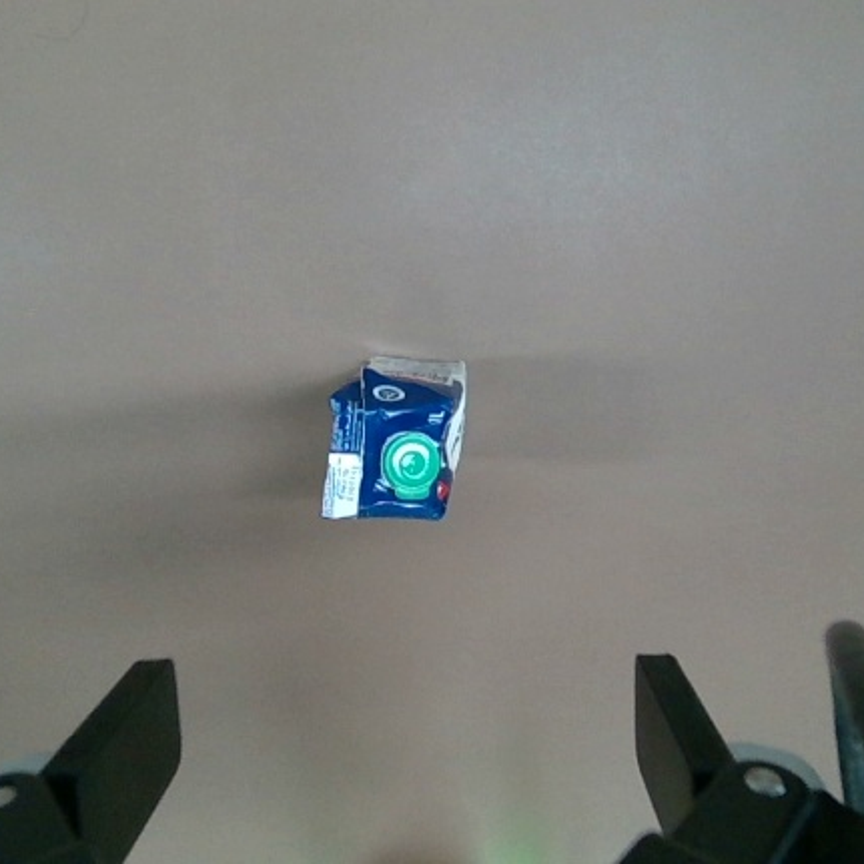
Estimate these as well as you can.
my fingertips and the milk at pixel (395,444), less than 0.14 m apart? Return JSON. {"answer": false}
